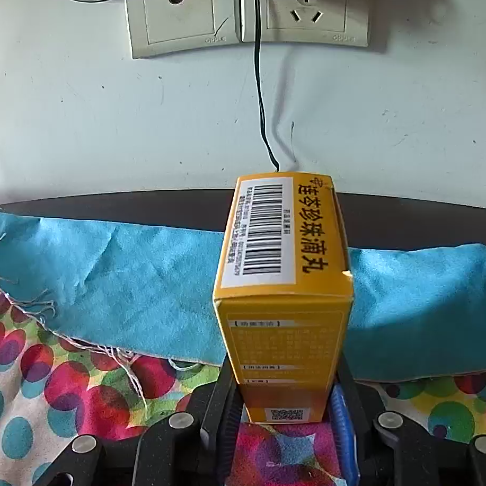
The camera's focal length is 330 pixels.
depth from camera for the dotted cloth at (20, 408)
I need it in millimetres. Roughly 117 millimetres.
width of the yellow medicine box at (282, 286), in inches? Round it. I'd put it at 1 inch.
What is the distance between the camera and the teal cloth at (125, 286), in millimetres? I'd estimate 173 millimetres.
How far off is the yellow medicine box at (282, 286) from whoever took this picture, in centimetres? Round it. 7 centimetres, roughly.
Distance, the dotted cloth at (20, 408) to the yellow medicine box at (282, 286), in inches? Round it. Straight line: 6 inches.
